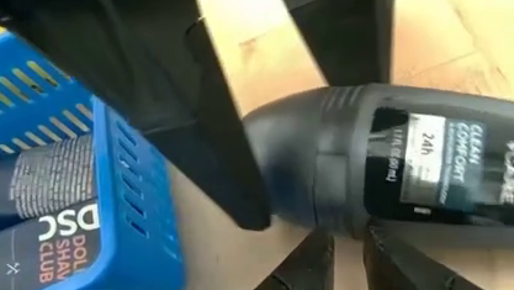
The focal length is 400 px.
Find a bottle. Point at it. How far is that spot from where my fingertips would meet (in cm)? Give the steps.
Where the fingertips would meet: pixel (347, 241), depth ≈ 10.9 cm
Bottle: pixel (472, 170), depth ≈ 9.8 cm
Ahead = object depth − fingertip depth = 9.8 − 10.9 = -1.1 cm
Right of the fingertips ≈ 3.0 cm
Down from the fingertips ≈ -1.9 cm
Straight-line distance = √(ahead² + right² + down²) = √((-1.1)² + 3.0² + (-1.9)²) = 3.7 cm
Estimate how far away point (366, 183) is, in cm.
10.2
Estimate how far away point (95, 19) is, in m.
0.074
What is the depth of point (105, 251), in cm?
9.4
